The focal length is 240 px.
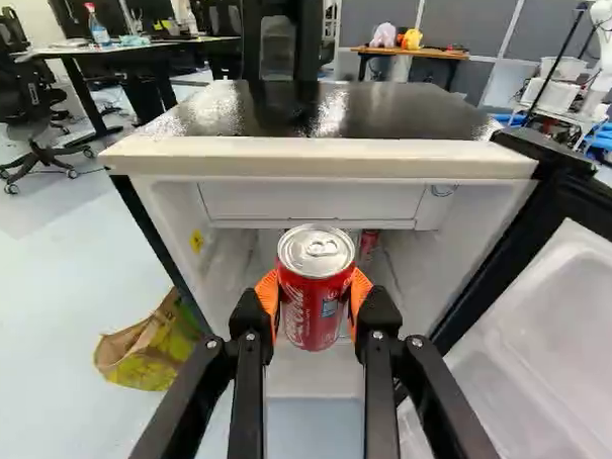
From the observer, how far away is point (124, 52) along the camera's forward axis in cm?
142.6

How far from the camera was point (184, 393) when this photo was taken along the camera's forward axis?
0.098 meters

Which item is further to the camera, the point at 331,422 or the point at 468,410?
the point at 331,422

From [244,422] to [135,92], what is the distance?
367.3 cm

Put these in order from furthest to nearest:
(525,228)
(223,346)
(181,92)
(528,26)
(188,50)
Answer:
(181,92) > (528,26) > (188,50) > (525,228) > (223,346)

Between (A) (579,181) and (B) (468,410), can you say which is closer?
(B) (468,410)

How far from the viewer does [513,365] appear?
0.254 metres

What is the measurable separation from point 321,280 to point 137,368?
0.772m

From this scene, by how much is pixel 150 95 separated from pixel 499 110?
3959 mm

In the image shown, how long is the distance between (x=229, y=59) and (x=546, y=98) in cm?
269.0

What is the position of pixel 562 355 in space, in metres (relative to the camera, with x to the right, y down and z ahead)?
(0.252, 0.123, 0.219)

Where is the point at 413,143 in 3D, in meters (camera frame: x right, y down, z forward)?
(0.117, -0.094, 0.265)

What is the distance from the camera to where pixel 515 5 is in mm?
2095

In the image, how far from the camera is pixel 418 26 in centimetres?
250.5

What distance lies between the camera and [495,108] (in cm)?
264.4

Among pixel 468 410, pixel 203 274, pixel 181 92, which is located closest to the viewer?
pixel 468 410

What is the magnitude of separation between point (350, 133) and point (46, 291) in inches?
58.60

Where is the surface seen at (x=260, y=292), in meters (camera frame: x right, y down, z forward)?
(-0.030, 0.043, 0.163)

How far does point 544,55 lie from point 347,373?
335.6 cm

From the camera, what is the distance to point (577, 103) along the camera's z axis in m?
1.852

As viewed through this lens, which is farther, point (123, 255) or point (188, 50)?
point (188, 50)

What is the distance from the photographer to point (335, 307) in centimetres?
17.6

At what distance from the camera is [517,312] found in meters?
0.255
